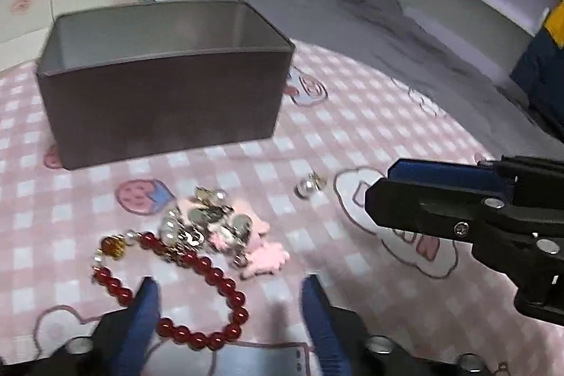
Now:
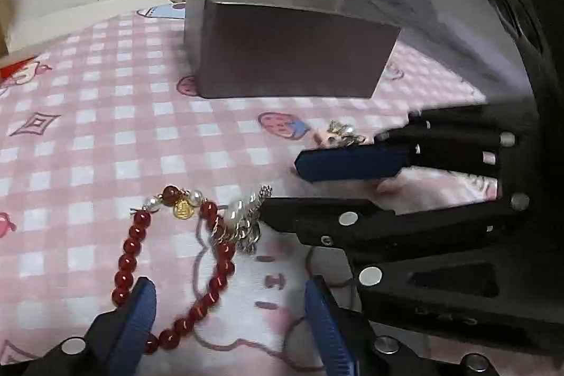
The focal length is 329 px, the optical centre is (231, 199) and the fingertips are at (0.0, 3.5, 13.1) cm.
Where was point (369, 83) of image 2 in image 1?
[266, 120]
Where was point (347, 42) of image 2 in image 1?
[225, 79]
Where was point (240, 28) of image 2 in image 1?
[89, 91]
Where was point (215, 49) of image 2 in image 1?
[67, 118]
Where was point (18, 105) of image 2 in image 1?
out of view
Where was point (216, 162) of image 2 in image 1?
[60, 254]
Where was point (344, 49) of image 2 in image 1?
[224, 88]
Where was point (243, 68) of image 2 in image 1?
[110, 128]
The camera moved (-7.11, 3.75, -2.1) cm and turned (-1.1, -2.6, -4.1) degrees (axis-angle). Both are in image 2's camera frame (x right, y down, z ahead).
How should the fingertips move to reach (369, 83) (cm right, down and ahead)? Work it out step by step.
In image 1: (266, 120)
Lens distortion: too large to triangulate
Estimated depth ≈ 22.3 cm
Right of the camera ≈ 10.5 cm
Down from the camera ≈ -8.9 cm
From the fingertips = (right, down, depth) - fingertips = (10.5, -8.9, 22.3) - (0.0, 3.5, 13.1) = (10.5, -12.4, 9.2) cm
Between the fingers? no
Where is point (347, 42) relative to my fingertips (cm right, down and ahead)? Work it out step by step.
In image 1: (225, 79)
Lens distortion: too large to triangulate
Estimated depth ≈ 18.8 cm
Right of the camera ≈ 7.6 cm
Down from the camera ≈ -10.3 cm
From the fingertips = (right, down, depth) - fingertips = (7.6, -10.3, 18.8) - (0.0, 3.5, 13.1) = (7.6, -13.8, 5.7) cm
Between the fingers? no
